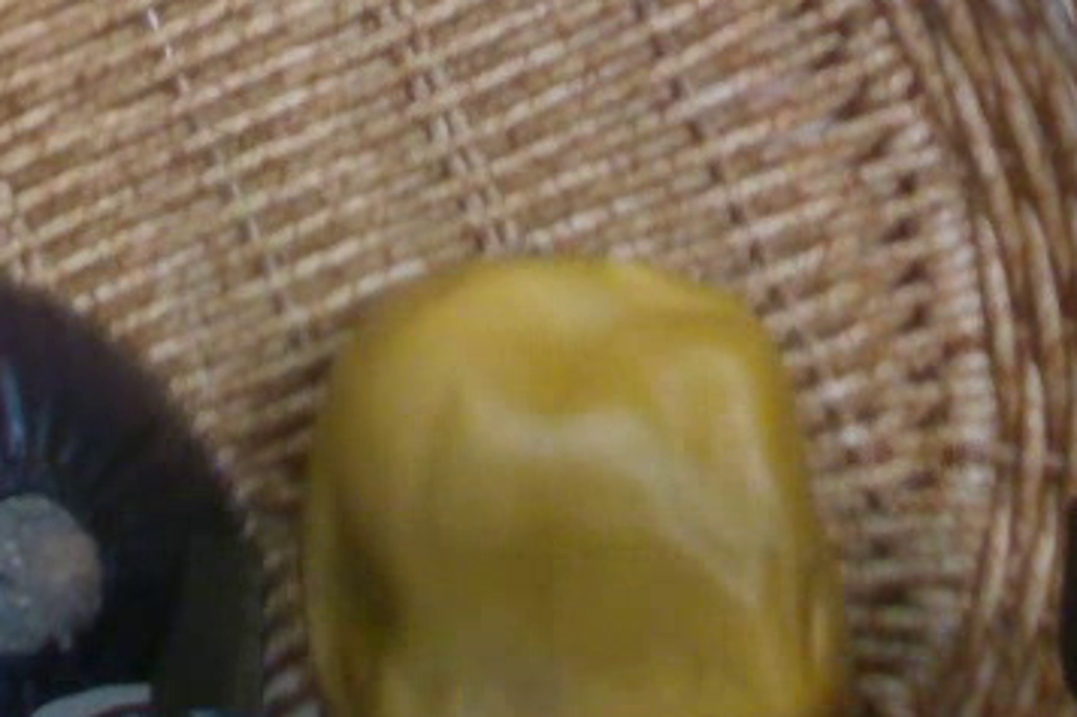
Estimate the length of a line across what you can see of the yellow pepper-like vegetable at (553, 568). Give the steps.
Physical size ≈ 6.0 cm
Endpoints: (311, 592), (826, 542)
Apparent size = √((826 - 311)² + (592 - 542)²) = 517 px
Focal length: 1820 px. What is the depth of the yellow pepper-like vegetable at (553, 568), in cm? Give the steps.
Depth = focal length × physical size / apparent size = 1820 × 6.0 / 517 = 21.1 cm
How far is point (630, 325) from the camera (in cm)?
20.2
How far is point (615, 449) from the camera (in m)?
0.196
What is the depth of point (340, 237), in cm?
23.3
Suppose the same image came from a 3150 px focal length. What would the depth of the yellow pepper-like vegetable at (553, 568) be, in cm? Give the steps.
Depth = focal length × physical size / apparent size = 3150 × 6.0 / 517 = 36.6 cm
